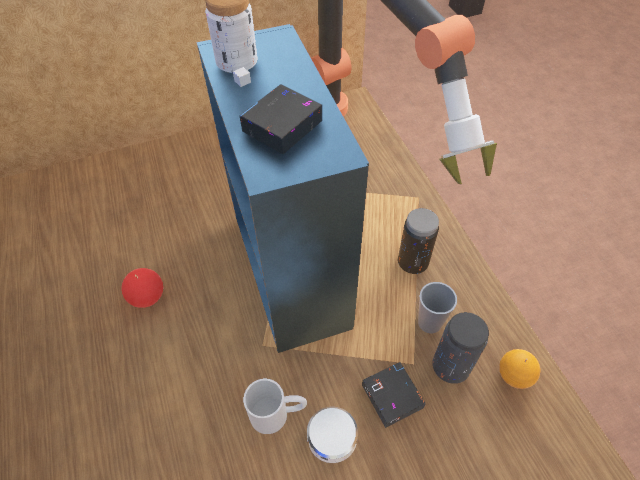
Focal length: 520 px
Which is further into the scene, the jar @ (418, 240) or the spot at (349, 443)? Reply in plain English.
The jar @ (418, 240), I'd say.

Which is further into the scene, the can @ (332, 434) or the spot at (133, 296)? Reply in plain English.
The spot at (133, 296), I'd say.

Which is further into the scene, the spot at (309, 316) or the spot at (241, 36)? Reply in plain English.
The spot at (309, 316), I'd say.

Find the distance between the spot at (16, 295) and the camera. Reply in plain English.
About 106.1 cm from the camera.

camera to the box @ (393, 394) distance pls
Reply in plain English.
Roughly 90.3 cm.

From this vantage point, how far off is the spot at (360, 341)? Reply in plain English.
Approximately 99.2 cm.

